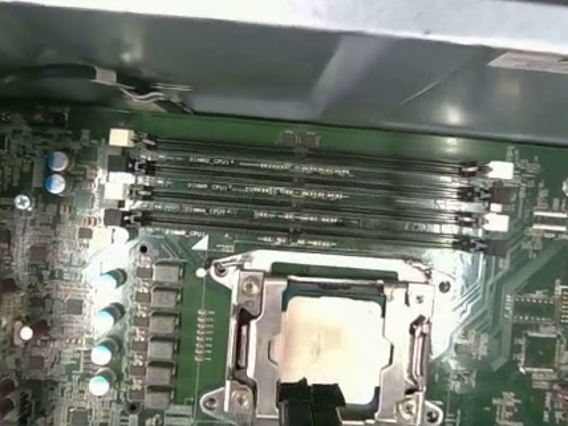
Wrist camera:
What depth would a depth sensor at the camera report for point (461, 376)?
1: 0.098 m
2: 0.150 m
3: 0.229 m
4: 0.351 m
3
How far off is point (32, 124) from point (519, 295)?
1: 0.143 m
2: 0.220 m
3: 0.518 m
4: 0.338 m
2
What's the 3D distance point (461, 376) to point (227, 252)?
1: 0.058 m
2: 0.029 m
3: 0.014 m
4: 0.115 m
4
What's the camera's distance to point (408, 366)?
1: 0.221 m
2: 0.450 m
1
Estimate the distance from the camera to point (167, 382).
1: 0.866 m
2: 0.215 m
3: 0.545 m
4: 0.342 m
2
nearer the camera? point (353, 21) or point (32, 124)
1: point (353, 21)
2: point (32, 124)
1
please estimate depth for point (519, 295)
1: 0.229 m
2: 0.159 m
1
